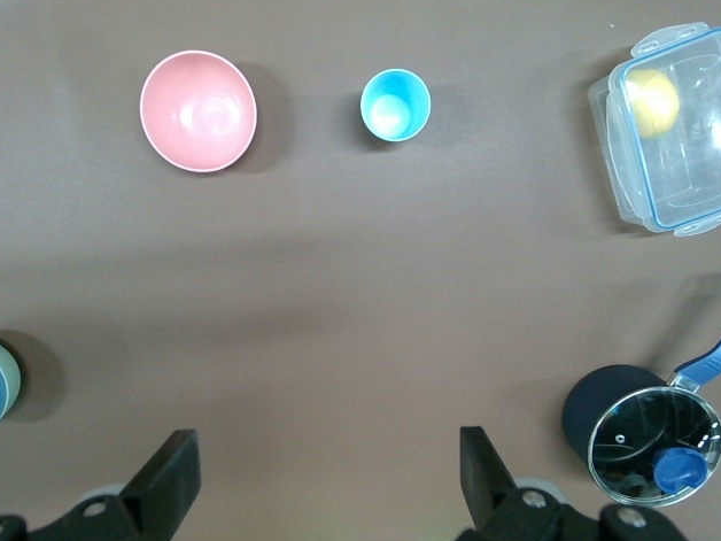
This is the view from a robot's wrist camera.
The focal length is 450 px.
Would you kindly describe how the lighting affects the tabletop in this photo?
Light from above casts soft shadows beside the objects and leaves a few bright reflections.
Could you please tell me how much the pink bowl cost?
I'm sorry, but the photo can't show what the pink bowl cost.
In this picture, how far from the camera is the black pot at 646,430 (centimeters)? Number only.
58.5
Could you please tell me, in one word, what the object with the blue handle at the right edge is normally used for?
Cooking
